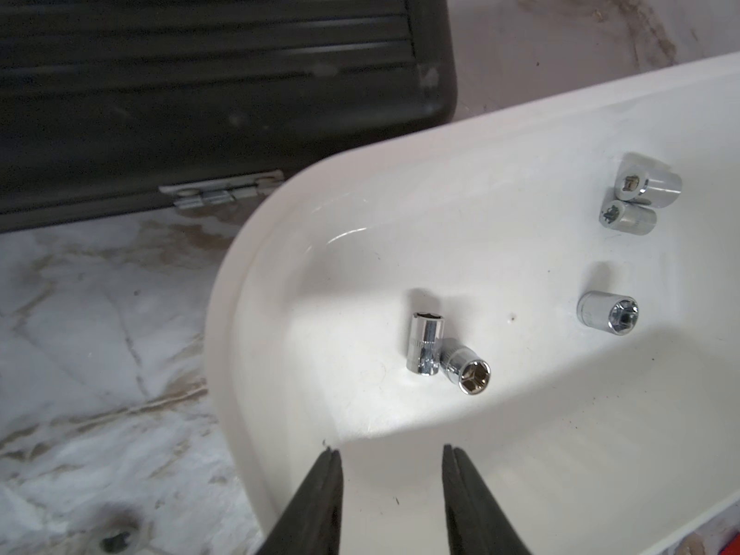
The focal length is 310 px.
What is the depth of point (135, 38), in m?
0.066
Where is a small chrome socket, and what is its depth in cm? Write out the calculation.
Location: (607, 311)
Edges: (604, 330), (611, 293)
Size in pixels = √((611 − 604)² + (330 − 293)²) = 38 px
Physical size ≈ 1.8 cm
Distance from the camera = focal length × physical size ÷ size in pixels = 310 × 1.8 ÷ 38 = 14.7 cm
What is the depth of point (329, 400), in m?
0.148
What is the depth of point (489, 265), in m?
0.158
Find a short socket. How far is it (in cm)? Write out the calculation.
Location: (425, 328)
Edges: (408, 341), (441, 345)
Size in pixels = √((441 − 408)² + (345 − 341)²) = 33 px
Physical size ≈ 1.5 cm
Distance from the camera = focal length × physical size ÷ size in pixels = 310 × 1.5 ÷ 33 = 14.1 cm
